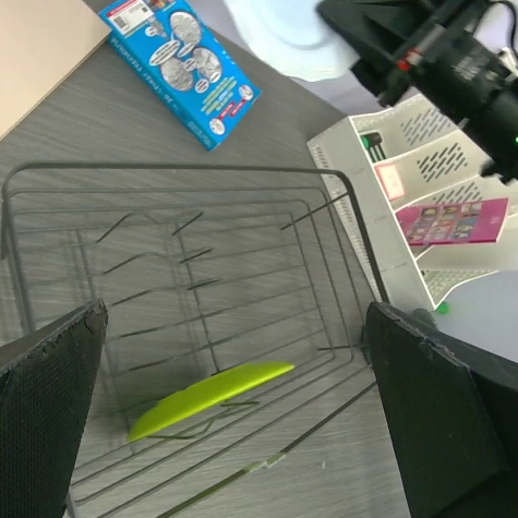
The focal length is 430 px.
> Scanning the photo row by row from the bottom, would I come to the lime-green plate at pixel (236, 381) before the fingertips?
Yes
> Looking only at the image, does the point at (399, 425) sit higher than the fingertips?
No
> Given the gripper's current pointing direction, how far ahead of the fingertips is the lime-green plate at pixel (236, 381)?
Approximately 49 millimetres
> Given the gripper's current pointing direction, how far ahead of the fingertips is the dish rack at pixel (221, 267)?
Approximately 239 millimetres
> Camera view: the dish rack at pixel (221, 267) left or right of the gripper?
Left
